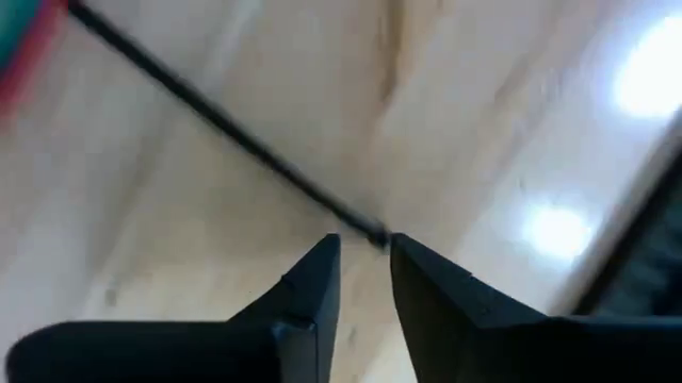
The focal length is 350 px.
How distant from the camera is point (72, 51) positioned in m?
0.079

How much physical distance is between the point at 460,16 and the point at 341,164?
5.4cm

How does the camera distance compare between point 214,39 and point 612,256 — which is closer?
point 214,39

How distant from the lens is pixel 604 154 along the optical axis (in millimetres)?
126

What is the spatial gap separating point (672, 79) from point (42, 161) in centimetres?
20.0

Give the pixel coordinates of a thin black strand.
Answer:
[214, 122]

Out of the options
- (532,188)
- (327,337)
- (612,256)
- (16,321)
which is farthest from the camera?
(612,256)

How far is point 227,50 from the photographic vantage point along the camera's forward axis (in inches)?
3.40

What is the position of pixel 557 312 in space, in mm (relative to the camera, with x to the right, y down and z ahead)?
(92, 51, 145)

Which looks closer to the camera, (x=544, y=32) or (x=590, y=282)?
(x=544, y=32)

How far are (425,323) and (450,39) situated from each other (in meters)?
0.078

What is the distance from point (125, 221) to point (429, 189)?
9.0 cm

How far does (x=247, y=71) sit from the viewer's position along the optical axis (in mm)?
89

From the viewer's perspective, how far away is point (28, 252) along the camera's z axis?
8.9 centimetres

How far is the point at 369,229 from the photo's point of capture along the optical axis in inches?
4.38

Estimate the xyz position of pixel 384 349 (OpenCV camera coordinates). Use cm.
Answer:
(1.7, 5.8, 12.8)

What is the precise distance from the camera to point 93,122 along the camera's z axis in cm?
8.4

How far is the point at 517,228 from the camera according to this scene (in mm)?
126
